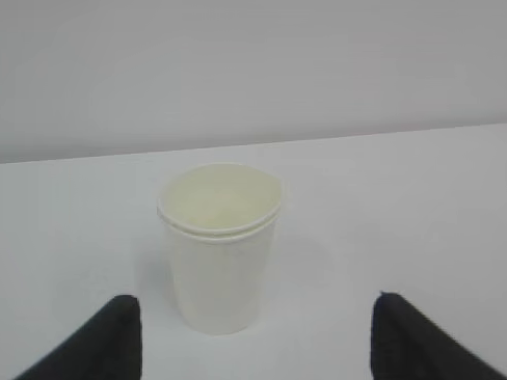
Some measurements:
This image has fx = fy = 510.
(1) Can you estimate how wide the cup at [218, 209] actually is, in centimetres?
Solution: 5.7 cm
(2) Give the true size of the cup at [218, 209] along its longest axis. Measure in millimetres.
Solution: 102 mm
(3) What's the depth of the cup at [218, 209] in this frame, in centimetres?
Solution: 31.8 cm
